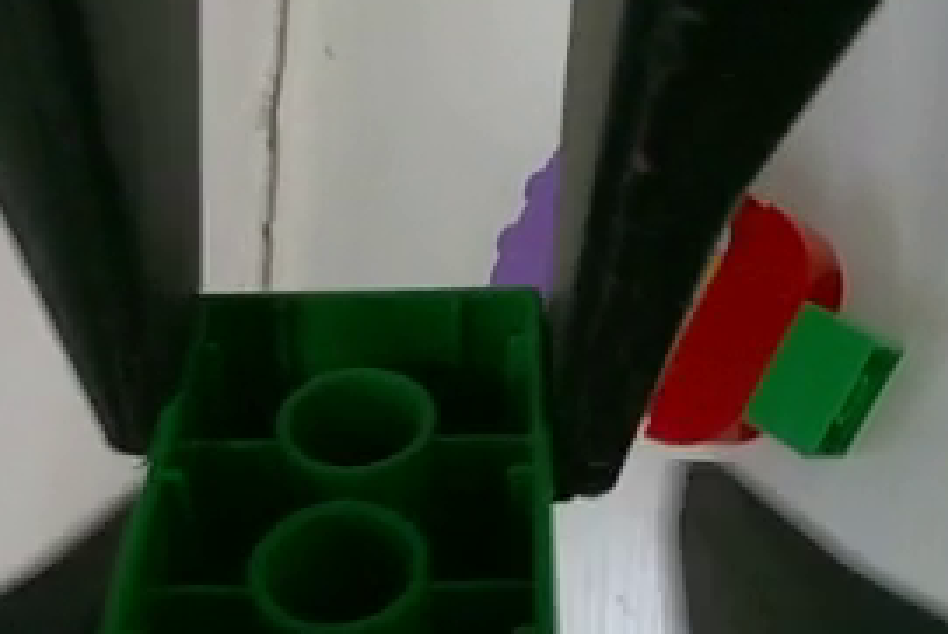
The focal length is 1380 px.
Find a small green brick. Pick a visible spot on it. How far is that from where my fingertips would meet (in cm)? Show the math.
Where the fingertips would meet: at (440, 501), depth ≈ 14.9 cm
Small green brick: at (827, 380), depth ≈ 31.3 cm
Forward = object depth - fingertip depth = 31.3 - 14.9 = 16.4 cm
Right of the fingertips ≈ 8.5 cm
Down from the fingertips ≈ -0.4 cm
Straight-line distance = sqrt(forward^2 + right^2 + down^2) = sqrt(16.4^2 + 8.5^2 + (-0.4)^2) = 18.5 cm
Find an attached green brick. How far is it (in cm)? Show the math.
Location: (337, 590)
Edge pixels: (128, 537), (551, 531)
Span in pixels = sqrt((551 - 128)^2 + (537 - 531)^2) = 423 px
Real span ≈ 3.2 cm
Depth = focal length * real span / span in pixels = 1380 * 3.2 / 423 = 10.4 cm
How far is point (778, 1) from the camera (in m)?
0.08
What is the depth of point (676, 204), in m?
0.09
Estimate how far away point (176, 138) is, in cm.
11.3
